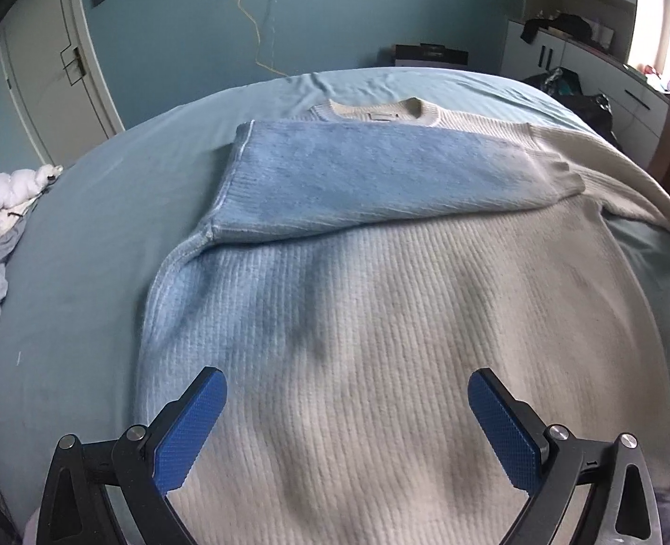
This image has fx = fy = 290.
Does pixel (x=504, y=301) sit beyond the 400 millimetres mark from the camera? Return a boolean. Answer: False
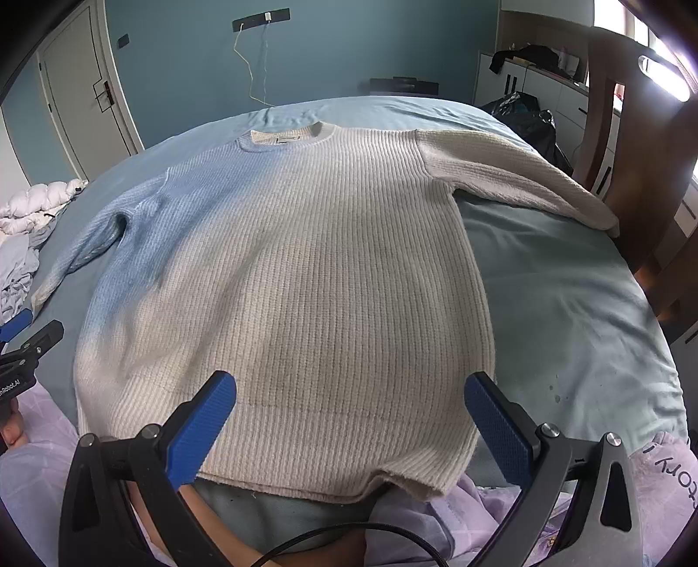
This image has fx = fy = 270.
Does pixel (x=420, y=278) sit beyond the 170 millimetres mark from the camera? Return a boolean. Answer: True
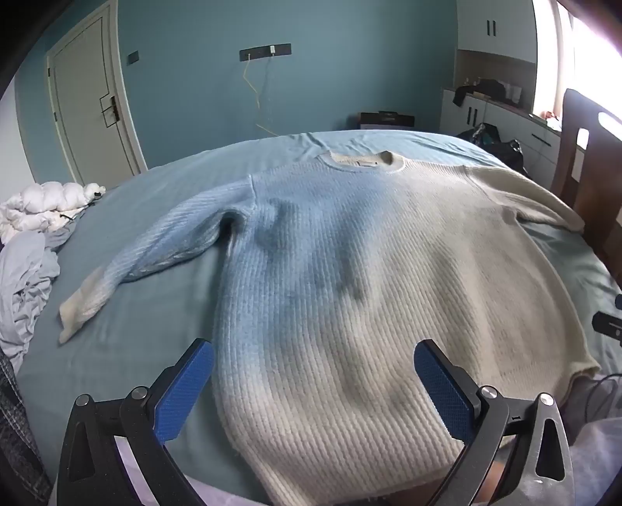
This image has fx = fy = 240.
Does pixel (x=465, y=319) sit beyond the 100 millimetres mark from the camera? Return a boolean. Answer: True
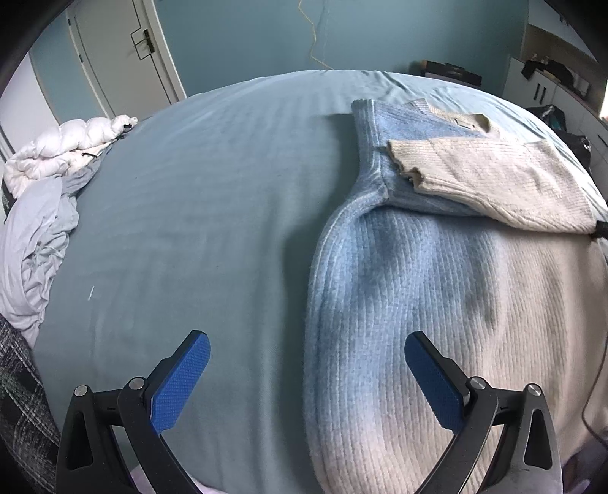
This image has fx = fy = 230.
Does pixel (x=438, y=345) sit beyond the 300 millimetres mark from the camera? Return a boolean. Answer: False
